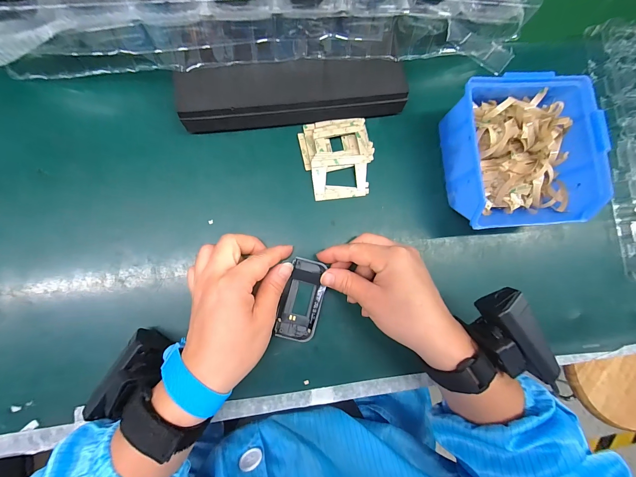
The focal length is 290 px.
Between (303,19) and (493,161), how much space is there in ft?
0.743

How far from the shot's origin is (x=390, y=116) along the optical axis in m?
0.311

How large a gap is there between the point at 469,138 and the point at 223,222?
0.239 m

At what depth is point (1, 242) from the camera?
0.269 m

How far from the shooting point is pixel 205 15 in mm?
243

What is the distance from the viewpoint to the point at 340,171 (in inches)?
11.61

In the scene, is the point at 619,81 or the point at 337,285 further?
the point at 619,81

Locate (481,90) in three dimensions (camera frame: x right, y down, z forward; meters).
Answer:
(0.150, -0.135, 0.263)

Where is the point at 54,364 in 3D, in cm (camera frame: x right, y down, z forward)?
(-23.7, 11.3, 25.8)

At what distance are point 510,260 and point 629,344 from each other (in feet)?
0.506

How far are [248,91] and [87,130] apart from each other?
0.560ft

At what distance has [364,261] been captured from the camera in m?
0.243

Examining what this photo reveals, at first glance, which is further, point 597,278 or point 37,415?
point 597,278

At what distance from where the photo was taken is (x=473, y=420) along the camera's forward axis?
23.6 centimetres

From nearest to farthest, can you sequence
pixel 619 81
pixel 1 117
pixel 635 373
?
pixel 1 117 < pixel 619 81 < pixel 635 373

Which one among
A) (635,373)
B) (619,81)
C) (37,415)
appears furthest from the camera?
(635,373)

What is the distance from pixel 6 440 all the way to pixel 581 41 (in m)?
0.710

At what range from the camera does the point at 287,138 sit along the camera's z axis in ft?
0.972

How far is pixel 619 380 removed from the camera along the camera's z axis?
59.2cm

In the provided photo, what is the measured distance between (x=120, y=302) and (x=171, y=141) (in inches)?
6.41

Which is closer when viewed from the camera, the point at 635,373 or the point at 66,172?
the point at 66,172

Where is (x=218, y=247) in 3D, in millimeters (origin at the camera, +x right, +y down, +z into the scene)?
(-84, 8, 244)

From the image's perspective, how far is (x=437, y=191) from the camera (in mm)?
309
